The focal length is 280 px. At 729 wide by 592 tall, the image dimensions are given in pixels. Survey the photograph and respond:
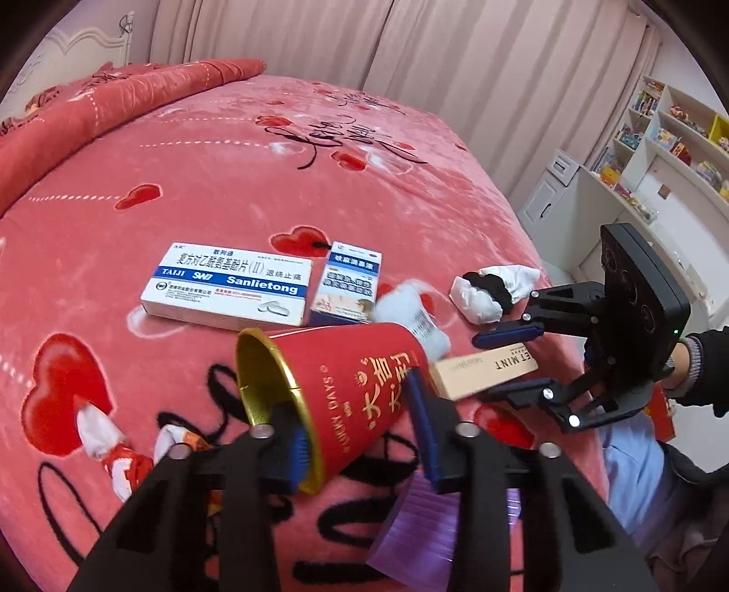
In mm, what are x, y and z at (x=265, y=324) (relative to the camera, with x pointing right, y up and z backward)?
(-57, -6, -159)

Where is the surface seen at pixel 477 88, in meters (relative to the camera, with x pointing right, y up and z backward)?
(0.703, 1.370, -1.183)

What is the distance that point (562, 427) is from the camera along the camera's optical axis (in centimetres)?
14.1

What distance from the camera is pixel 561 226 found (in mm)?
1425

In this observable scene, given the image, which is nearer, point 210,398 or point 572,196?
point 210,398

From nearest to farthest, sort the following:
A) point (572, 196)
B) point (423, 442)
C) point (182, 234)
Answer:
point (423, 442) < point (182, 234) < point (572, 196)

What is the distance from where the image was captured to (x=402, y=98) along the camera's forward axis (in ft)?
4.246

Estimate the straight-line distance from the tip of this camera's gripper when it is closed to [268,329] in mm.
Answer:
69

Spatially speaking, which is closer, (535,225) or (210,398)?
(210,398)

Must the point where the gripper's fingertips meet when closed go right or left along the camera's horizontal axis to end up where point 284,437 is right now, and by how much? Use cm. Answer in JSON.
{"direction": "left", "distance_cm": 2.4}

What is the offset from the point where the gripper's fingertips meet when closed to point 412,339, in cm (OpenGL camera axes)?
(2.5, 2.3, -0.5)

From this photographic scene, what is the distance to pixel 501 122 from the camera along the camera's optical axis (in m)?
1.326

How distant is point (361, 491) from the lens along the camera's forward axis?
128 mm

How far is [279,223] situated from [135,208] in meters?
0.170

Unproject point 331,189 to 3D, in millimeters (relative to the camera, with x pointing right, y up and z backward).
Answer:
(-37, 147, -308)

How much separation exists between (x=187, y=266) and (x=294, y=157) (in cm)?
26.6

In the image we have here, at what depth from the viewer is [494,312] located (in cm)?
20.9

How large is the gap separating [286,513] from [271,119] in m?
0.648

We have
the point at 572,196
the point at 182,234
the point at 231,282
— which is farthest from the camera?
the point at 572,196

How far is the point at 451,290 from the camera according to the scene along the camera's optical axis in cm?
23.2

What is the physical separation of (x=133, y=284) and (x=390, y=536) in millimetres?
228

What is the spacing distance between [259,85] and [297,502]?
1.256 meters

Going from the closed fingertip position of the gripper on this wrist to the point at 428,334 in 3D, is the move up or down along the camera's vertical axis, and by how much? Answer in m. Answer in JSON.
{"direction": "up", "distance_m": 0.022}

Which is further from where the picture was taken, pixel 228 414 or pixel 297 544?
pixel 228 414

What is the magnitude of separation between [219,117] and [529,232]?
72.05 inches

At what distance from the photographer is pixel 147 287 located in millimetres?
146

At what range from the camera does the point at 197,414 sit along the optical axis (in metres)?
0.127
